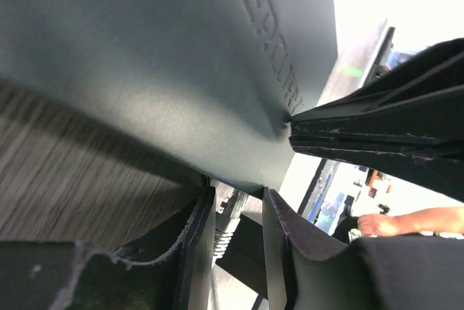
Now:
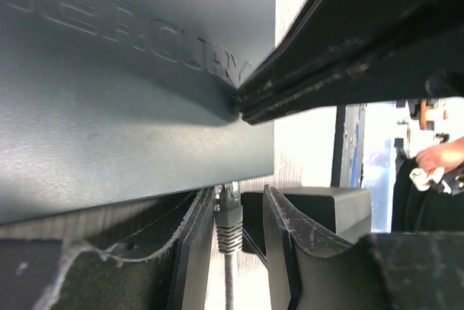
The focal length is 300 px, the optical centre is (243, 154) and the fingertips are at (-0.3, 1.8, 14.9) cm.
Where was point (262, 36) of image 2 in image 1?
[317, 86]
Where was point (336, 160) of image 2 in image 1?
[305, 199]
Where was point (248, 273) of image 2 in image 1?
[226, 284]
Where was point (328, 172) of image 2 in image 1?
[297, 207]
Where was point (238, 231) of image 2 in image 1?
[227, 240]
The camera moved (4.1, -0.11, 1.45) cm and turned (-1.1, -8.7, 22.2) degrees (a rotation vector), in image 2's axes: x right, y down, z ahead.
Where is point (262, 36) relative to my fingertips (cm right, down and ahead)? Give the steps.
In image 1: (317, 86)
Lens distortion: small
With the camera's turn undone = (317, 86) rotated by (1.1, 8.7, -22.2) degrees = (332, 44)
Parallax in x = 332 - 262 = 70 px
Pixels from centre = 332 - 243 = 89 px
Depth = (focal length × move right - pixels from centre × move ahead) / parallax = (300 × 4.1 - 89 × 1.45) / 70 = (1230 - 129.05) / 70 = 1100.95 / 70 = 15.7 cm
Right of the camera = (x - centre x) × depth / focal length = (262 - 243) × 15.7 / 300 = 1.0 cm
Down from the camera = (y - centre y) × depth / focal length = (36 - 154) × 15.7 / 300 = -6.2 cm
From the fingertips = (right, down, depth) - fingertips = (1.0, -6.2, 15.7) - (-0.3, 1.8, 14.9) = (1.3, -8.0, 0.8) cm
Between the fingers? no
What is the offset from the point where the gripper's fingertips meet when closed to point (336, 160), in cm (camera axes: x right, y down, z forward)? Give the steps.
In image 1: (305, 199)
Lens distortion: small
With the camera's turn undone = (305, 199) rotated by (1.1, 8.7, -22.2) degrees = (365, 158)
Parallax in x = 365 - 336 = 29 px
Pixels from centre = 365 - 243 = 122 px
Depth = (focal length × move right - pixels from centre × move ahead) / parallax = (300 × 4.1 - 122 × 1.45) / 29 = (1230 - 176.9) / 29 = 1053.1 / 29 = 36.3 cm
Right of the camera = (x - centre x) × depth / focal length = (336 - 243) × 36.3 / 300 = 11.3 cm
Down from the camera = (y - centre y) × depth / focal length = (160 - 154) × 36.3 / 300 = 0.7 cm
From the fingertips = (right, down, depth) - fingertips = (11.3, 0.7, 36.3) - (-0.3, 1.8, 14.9) = (11.6, -1.1, 21.4) cm
Between the fingers? no
